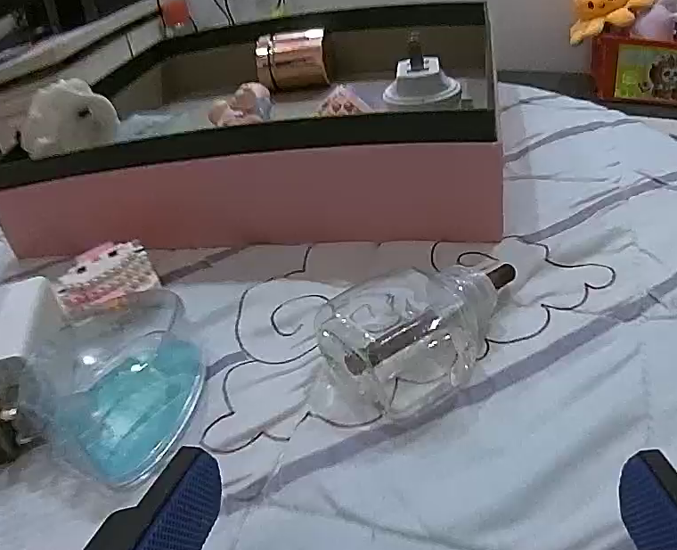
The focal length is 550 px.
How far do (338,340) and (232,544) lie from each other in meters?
0.07

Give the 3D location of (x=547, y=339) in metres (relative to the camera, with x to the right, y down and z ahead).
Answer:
(0.067, 0.020, 0.166)

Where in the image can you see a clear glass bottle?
(405,345)

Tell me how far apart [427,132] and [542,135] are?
117 millimetres

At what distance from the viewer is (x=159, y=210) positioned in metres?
0.24

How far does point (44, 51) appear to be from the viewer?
0.95 metres

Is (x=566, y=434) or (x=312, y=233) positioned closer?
(x=566, y=434)

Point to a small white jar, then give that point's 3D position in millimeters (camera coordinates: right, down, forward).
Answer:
(423, 84), at (35, -83, 228)

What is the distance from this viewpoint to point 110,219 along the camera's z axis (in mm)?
251

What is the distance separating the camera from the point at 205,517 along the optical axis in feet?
0.34

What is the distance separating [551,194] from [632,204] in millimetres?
37

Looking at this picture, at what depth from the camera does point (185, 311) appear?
0.21m

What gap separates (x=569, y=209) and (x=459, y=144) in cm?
6.5

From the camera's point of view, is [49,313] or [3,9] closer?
[49,313]

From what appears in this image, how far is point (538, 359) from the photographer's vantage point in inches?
6.31

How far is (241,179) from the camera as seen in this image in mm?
222

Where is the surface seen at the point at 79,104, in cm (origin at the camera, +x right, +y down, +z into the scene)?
(-13.7, -8.9, 25.5)

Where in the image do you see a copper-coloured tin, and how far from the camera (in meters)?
[294,60], 0.367 meters

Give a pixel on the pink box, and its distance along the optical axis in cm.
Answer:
[249, 202], 22.8 cm

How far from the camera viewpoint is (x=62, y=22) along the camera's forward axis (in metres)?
1.10

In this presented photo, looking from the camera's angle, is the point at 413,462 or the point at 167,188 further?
the point at 167,188

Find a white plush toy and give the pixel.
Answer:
(67,118)
